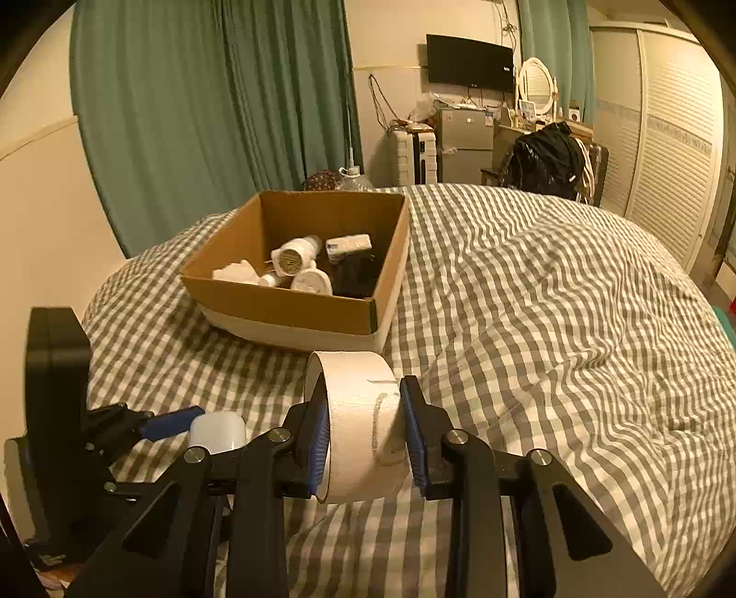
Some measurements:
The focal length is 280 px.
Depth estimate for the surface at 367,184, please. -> Somewhere near 1.61 m.
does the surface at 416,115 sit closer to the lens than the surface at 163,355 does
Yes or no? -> no
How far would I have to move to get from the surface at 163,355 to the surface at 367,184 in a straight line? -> approx 1.59 m
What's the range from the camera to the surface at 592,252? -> Around 0.28 m.
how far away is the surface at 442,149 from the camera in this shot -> 1.62 m, roughly.
